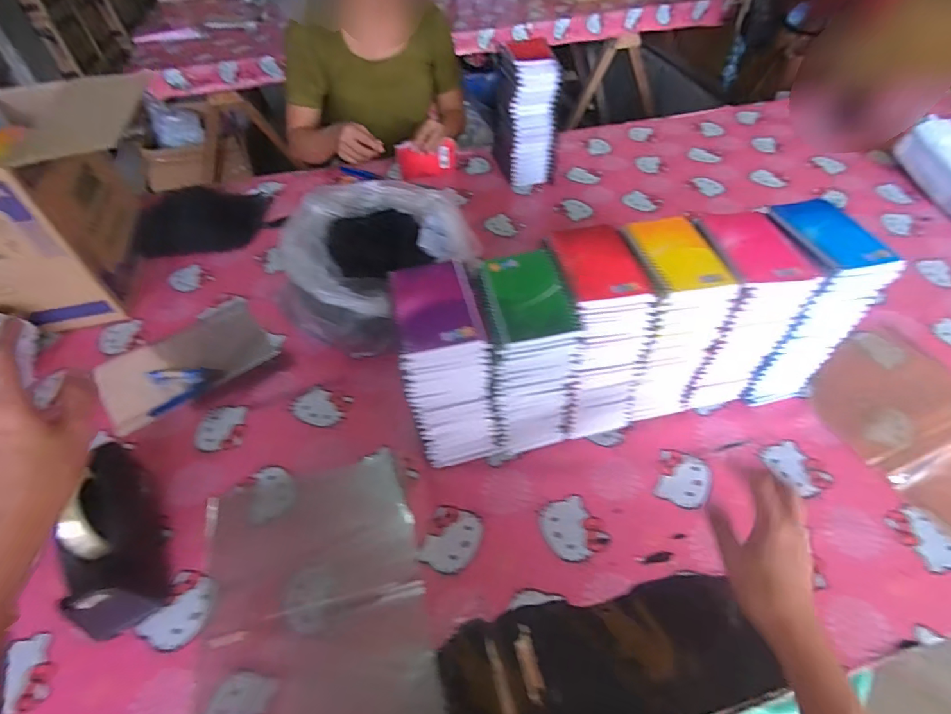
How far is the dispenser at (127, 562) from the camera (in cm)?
55.4
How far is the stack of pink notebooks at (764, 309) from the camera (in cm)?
65.1
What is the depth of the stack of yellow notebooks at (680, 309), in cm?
65.3
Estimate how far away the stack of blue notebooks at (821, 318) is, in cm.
66.9
